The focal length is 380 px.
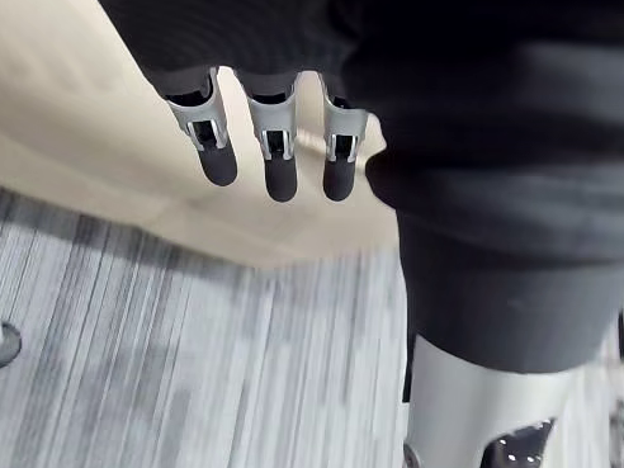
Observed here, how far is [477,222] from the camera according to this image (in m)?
0.06

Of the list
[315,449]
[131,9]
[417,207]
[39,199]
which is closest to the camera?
[417,207]

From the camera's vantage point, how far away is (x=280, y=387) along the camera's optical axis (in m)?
0.80

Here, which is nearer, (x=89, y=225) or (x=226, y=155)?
(x=226, y=155)

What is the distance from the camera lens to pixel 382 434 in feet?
3.18

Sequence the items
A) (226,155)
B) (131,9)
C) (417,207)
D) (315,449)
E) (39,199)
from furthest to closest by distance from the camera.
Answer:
(315,449) > (39,199) > (226,155) > (131,9) > (417,207)

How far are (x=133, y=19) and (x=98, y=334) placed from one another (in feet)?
2.02

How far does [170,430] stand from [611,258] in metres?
0.73

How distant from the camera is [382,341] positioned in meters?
1.01

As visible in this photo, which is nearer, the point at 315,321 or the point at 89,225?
the point at 89,225

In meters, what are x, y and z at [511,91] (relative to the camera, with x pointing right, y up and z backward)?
(0.026, 0.018, -0.048)

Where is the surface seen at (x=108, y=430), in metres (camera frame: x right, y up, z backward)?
(-0.295, -0.289, -0.588)

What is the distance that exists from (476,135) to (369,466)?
1.07 metres

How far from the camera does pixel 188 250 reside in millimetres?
714

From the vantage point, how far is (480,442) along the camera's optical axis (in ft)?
0.24

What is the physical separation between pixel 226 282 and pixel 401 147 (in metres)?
0.72

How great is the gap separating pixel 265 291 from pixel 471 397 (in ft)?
2.45

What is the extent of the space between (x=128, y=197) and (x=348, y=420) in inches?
27.14

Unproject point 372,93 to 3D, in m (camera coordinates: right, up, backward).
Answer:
(0.010, 0.023, -0.064)

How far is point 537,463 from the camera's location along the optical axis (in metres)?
0.07

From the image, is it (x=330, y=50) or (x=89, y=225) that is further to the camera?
(x=89, y=225)

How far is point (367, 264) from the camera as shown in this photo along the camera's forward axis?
99.5 centimetres

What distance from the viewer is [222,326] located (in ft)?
2.41
